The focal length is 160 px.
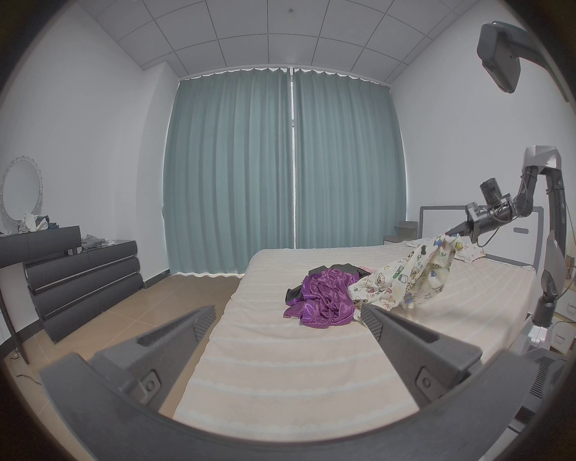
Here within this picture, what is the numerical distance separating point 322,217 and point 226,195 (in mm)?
1181

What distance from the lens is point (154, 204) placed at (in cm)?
150.5

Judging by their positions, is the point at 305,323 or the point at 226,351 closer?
the point at 226,351

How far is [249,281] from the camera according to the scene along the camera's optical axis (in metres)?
0.778

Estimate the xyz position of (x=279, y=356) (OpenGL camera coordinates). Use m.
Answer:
(-0.017, -0.307, -0.312)

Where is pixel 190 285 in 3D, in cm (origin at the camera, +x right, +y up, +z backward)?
(-111.8, -64.4, -158.3)

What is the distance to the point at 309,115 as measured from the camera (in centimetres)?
167.7

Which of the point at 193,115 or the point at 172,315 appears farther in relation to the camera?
the point at 193,115

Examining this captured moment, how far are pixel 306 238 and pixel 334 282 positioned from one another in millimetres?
1253

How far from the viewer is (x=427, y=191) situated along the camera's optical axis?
1.467m

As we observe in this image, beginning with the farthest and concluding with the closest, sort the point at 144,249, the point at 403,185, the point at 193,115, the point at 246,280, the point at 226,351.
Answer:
the point at 403,185 > the point at 193,115 > the point at 144,249 > the point at 246,280 > the point at 226,351

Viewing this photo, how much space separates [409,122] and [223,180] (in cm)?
262.7

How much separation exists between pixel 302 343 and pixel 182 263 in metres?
2.033

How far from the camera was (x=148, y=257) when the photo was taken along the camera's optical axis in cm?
140.4

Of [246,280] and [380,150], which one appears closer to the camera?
[246,280]

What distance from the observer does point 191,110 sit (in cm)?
156.9

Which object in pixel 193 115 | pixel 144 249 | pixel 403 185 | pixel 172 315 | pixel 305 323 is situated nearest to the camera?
pixel 305 323

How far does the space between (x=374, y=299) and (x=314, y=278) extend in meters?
0.241

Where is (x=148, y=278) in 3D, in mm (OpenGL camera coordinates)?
(-1591, -553, -1378)

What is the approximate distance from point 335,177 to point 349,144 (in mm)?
500

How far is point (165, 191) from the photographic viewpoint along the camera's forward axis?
64.86 inches

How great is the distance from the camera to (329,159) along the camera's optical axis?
1755 millimetres

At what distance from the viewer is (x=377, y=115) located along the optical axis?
171.2 cm
